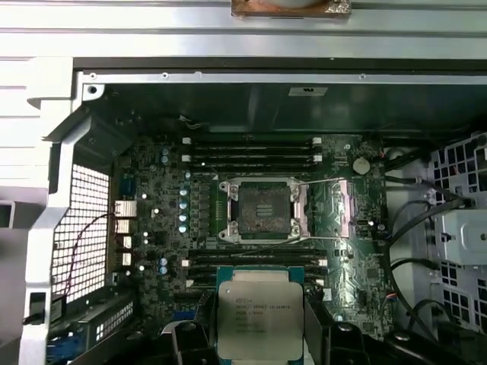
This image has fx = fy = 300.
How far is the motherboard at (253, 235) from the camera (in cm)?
33.3
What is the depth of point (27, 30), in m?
0.39
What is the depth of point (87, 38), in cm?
38.8
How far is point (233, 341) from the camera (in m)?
0.15
